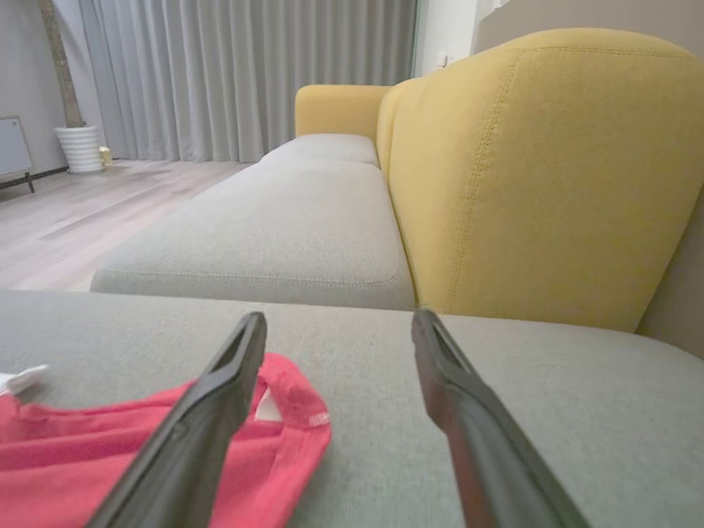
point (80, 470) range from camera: 16.8 cm
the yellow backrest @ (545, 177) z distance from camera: 44.4 cm
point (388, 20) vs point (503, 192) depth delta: 282.2 cm
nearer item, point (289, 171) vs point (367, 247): point (367, 247)
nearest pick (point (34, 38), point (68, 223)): point (68, 223)
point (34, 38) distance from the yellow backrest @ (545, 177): 383.6 cm
